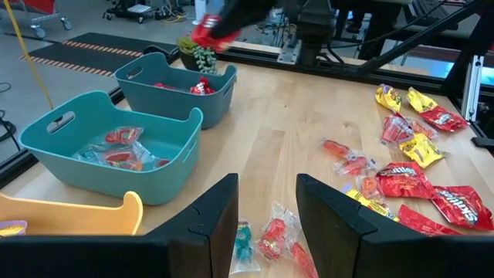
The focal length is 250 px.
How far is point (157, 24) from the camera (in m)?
3.922
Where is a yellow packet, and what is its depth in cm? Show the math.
Position in the image: (388, 97)
Edges: (377, 91), (401, 103)
Size in the image = √((401 − 377)² + (103 − 91)²) = 27 px
True size ≈ 5.8 cm
Distance from the camera = focal length × true size ÷ size in the image = 250 × 5.8 ÷ 27 = 53.7 cm
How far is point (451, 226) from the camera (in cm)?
32.3
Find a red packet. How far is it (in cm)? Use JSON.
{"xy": [457, 200], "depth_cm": 34.4}
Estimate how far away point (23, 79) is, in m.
2.333
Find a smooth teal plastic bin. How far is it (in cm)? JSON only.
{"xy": [170, 137], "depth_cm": 40.4}
